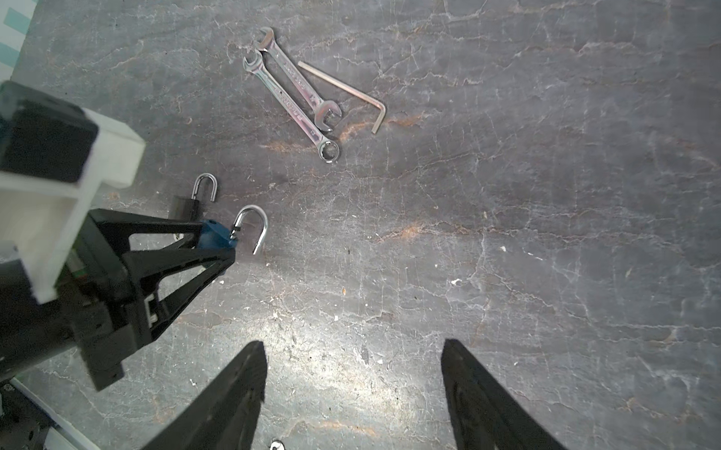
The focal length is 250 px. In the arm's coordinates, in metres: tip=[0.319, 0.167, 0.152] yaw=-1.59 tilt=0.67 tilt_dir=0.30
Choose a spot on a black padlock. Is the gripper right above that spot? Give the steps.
Black padlock: pixel (183, 207)
Going straight down, the gripper lands at: (389, 299)
Error right in the picture ≈ -0.226 m
Error up in the picture ≈ 0.089 m
Picture right, in the arm's axes = (cos(yaw), sin(yaw)) = (cos(-1.59), sin(-1.59)) = (-0.019, -1.000)
Picture up, in the arm's axes = (-sin(yaw), cos(yaw)) = (1.000, -0.019)
Move = error right · picture right + error up · picture up = -0.226 · (-0.019, -1.000) + 0.089 · (1.000, -0.019) = (0.093, 0.224) m
Target = tip + move = (0.319, 0.167) + (0.093, 0.224) = (0.412, 0.391) m
Distance to move = √(0.093² + 0.224²) = 0.243 m
Lined up (within 0.02 m)? 0.243 ≥ 0.02, so no
